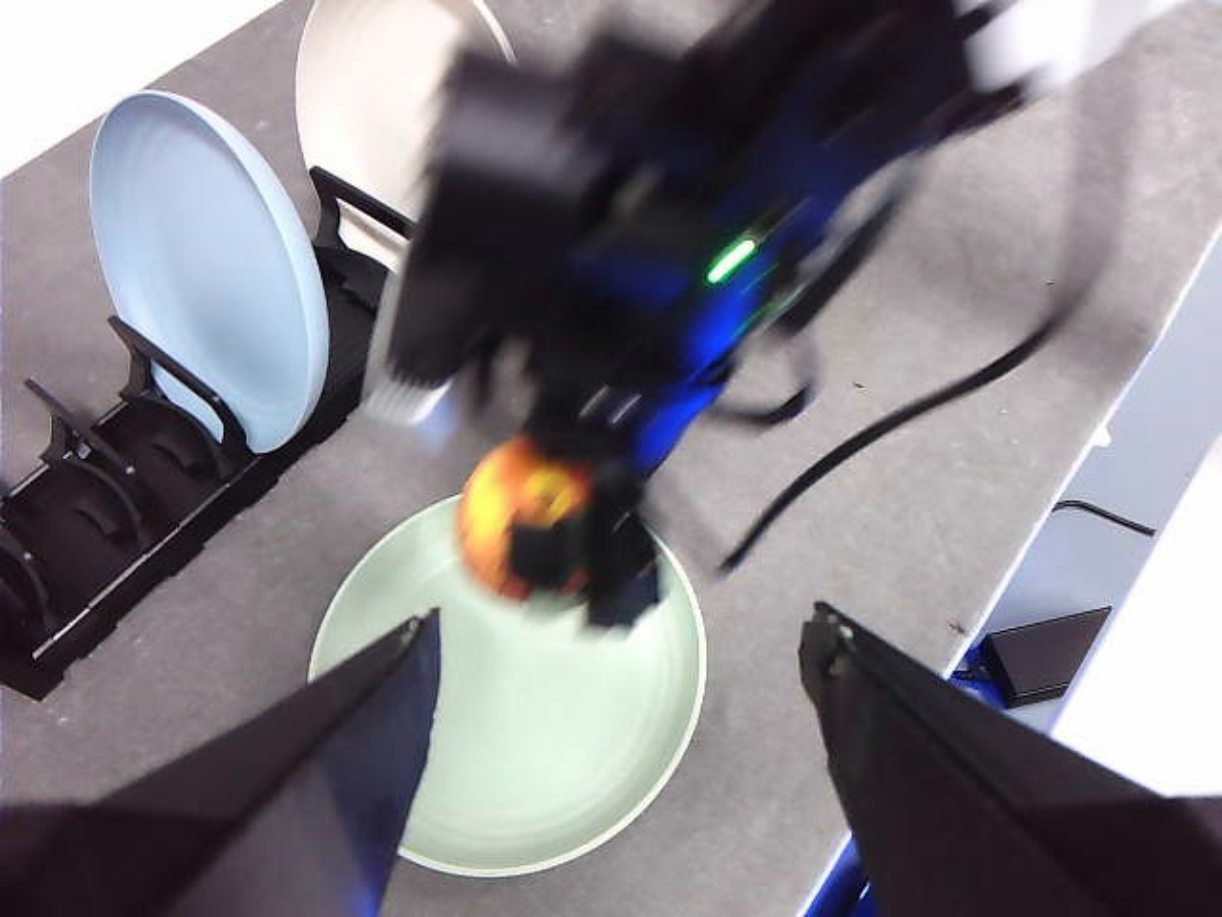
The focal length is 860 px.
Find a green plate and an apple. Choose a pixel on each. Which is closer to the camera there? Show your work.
Green plate: pixel (518, 747), depth ≈ 43.3 cm
Apple: pixel (493, 516), depth ≈ 30.1 cm
Depths: 30.1 < 43.3
Closer to the camera: apple
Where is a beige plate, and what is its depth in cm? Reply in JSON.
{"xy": [384, 94], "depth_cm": 56.2}
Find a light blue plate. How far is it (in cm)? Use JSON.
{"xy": [212, 266], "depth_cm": 51.0}
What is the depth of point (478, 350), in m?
0.26
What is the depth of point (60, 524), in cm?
51.3
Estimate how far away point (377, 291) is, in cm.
58.3
